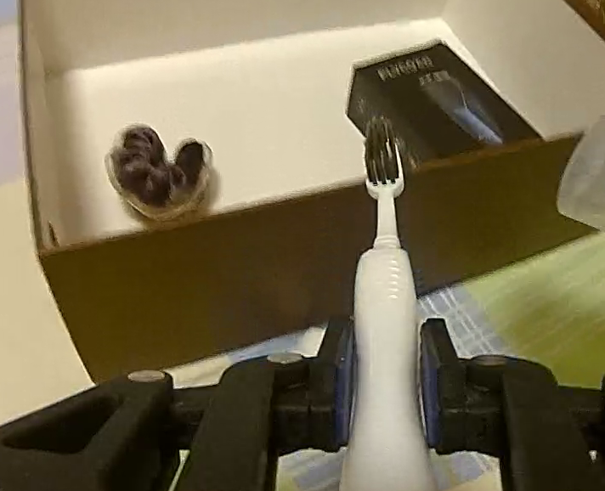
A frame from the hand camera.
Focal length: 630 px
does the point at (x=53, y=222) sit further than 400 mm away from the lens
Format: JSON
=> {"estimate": false}
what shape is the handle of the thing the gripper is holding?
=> it's long and rounded, narrowing to a thin neck near the top.
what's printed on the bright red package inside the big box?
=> the package is actually black, with light lettering
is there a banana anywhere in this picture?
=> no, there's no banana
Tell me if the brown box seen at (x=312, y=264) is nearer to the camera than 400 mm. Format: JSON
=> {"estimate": true}
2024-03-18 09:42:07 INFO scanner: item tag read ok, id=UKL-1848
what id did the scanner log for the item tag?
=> UKL-1848
